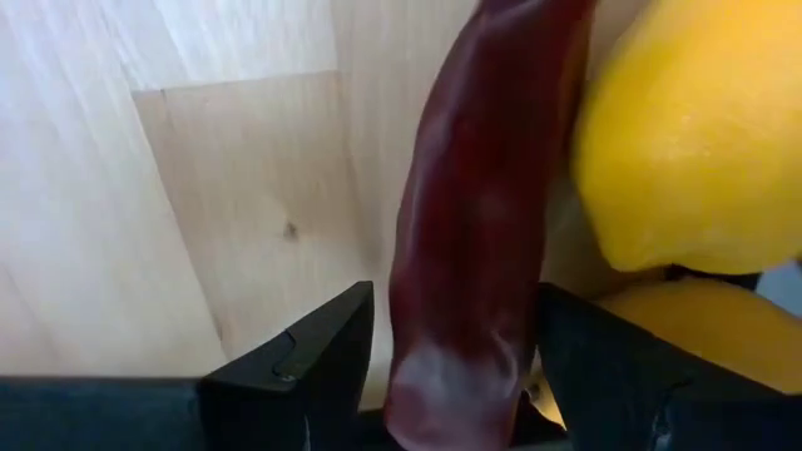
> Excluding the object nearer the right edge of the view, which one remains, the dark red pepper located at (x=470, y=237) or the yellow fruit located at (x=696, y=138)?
the dark red pepper
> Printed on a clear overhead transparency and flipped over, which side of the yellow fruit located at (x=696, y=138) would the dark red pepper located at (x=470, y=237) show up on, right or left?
right
